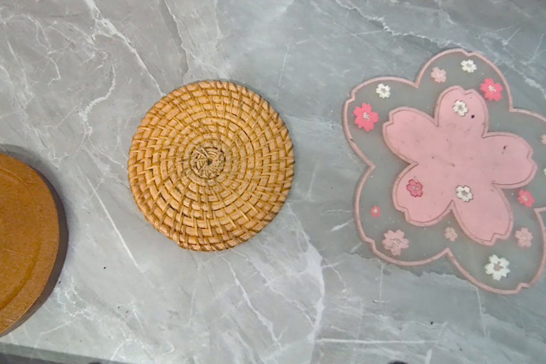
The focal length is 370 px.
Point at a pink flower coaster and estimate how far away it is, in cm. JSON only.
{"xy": [471, 163], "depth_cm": 24.6}
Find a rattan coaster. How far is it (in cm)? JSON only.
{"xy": [211, 149], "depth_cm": 24.4}
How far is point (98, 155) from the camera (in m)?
0.248
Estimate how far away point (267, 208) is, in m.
0.233
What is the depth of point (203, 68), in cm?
26.4
